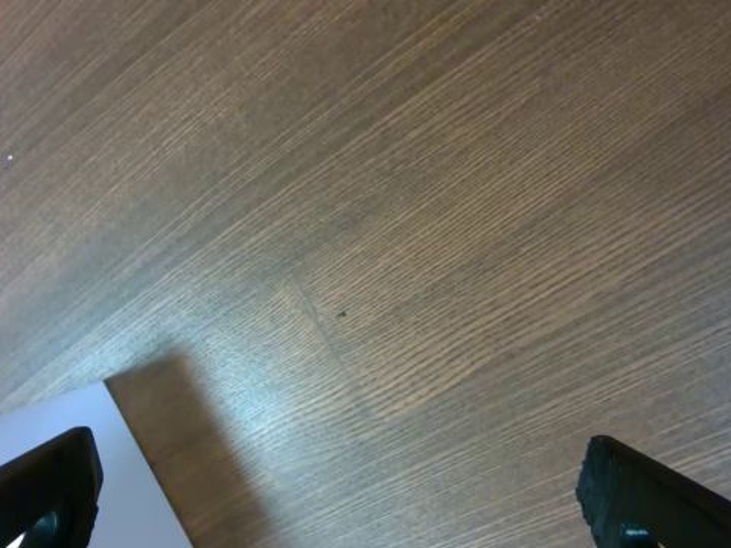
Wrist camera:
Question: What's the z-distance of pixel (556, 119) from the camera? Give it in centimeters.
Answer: ~24.9 centimeters.

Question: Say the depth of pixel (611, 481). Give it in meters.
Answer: ~0.087 meters.

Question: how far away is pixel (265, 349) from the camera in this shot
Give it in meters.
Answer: ~0.294 meters.

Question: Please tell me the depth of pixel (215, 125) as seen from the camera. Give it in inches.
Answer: ~11.7 inches.

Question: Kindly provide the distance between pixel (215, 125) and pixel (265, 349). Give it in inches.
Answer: ~5.5 inches.

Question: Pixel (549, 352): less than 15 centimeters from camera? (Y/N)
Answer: N.

